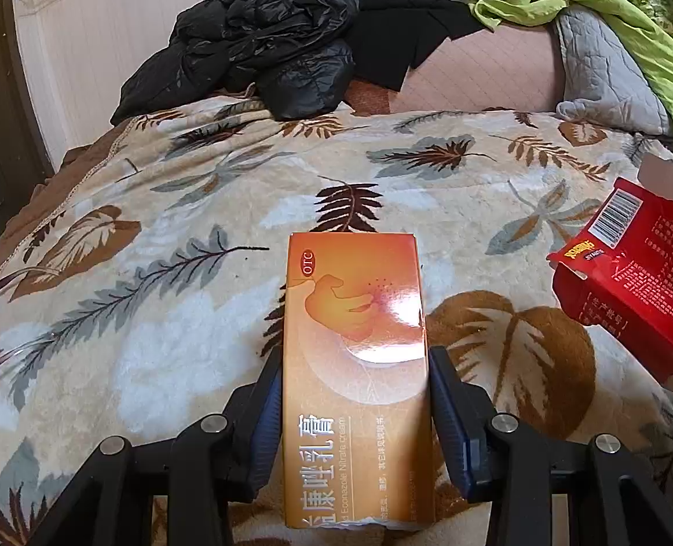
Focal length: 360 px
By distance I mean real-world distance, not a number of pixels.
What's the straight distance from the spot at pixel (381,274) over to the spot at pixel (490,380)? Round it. 10 cm
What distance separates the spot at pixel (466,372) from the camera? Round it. 17 cm
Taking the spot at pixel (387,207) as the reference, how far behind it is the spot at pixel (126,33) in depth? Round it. 36 cm
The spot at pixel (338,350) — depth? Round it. 11 cm
